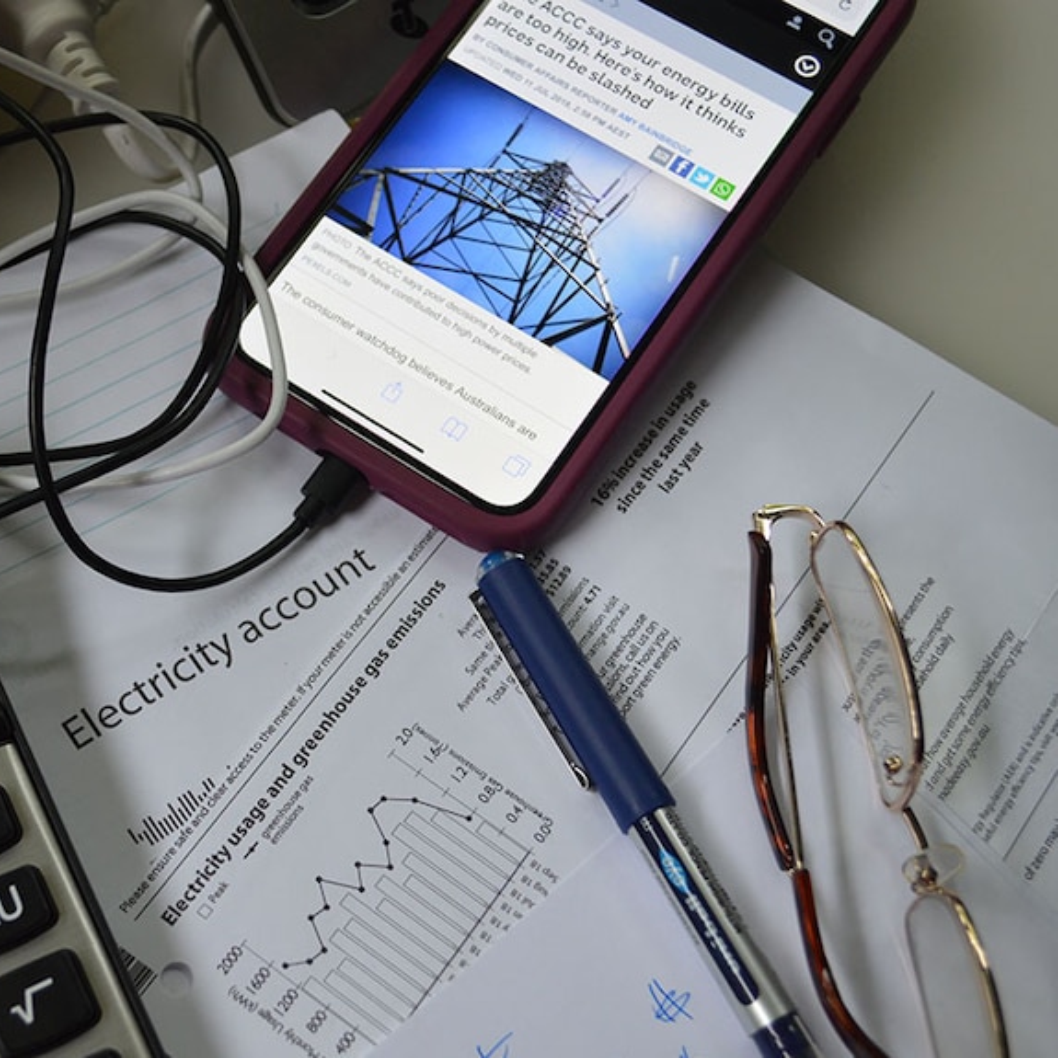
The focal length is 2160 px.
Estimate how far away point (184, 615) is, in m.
0.389
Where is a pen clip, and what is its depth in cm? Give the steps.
Pixel: (530, 690)
Edges: (473, 591), (589, 788)
Span in pixels = √((589 − 473)² + (788 − 591)²) = 229 px
Physical span ≈ 4.0 cm
Distance = focal length × physical span / span in pixels = 2160 × 4.0 / 229 = 37.7 cm
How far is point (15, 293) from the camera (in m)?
0.409
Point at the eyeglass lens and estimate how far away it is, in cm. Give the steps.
Pixel: (869, 659)
Edges: (836, 523), (906, 799)
Span in pixels = √((906 − 836)² + (799 − 523)²) = 285 px
Physical span ≈ 5.0 cm
Distance = focal length × physical span / span in pixels = 2160 × 5.0 / 285 = 37.9 cm
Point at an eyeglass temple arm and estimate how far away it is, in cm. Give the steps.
Pixel: (759, 700)
Edges: (751, 530), (784, 869)
Span in pixels = √((784 − 751)² + (869 − 530)²) = 341 px
Physical span ≈ 5.9 cm
Distance = focal length × physical span / span in pixels = 2160 × 5.9 / 341 = 37.4 cm
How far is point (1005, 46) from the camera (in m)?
0.438
